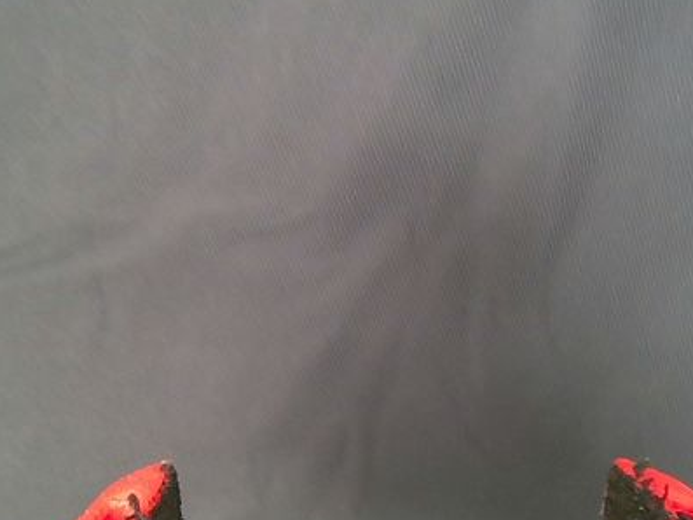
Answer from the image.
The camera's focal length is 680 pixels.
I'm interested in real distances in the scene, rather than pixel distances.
How much is the distance from the spot at 171,473 to the spot at 135,208?
Answer: 110 mm
Estimate the distance between the camera and the spot at 688,147.
Answer: 186 mm
is the spot at 477,473 behind the spot at 135,208 depth-wise
Answer: Yes
